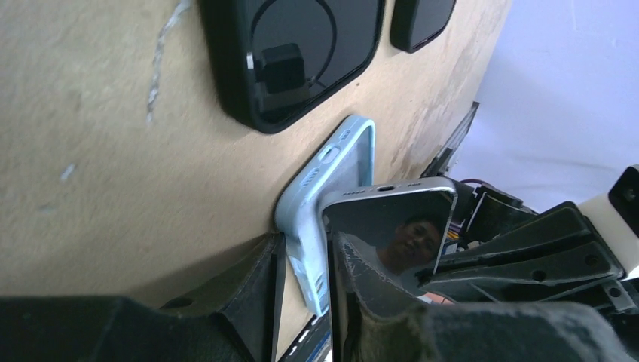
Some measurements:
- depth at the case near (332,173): 158 millimetres
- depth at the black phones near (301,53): 95 millimetres
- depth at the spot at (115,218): 78 millimetres
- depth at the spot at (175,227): 97 millimetres
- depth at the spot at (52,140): 61 millimetres
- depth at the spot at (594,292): 225 millimetres
